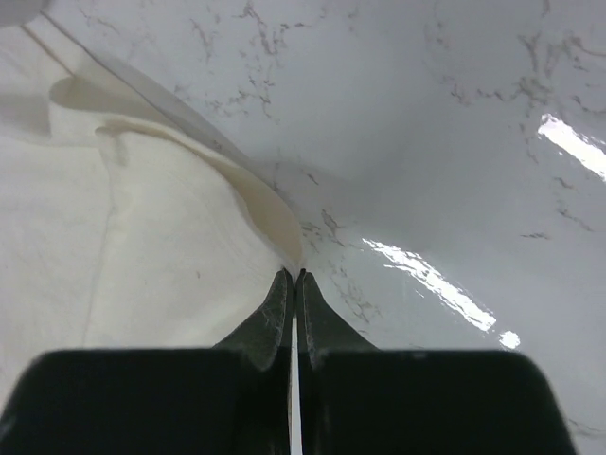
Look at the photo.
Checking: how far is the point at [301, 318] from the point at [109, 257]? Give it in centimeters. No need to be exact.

21

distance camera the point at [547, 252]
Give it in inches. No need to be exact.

5

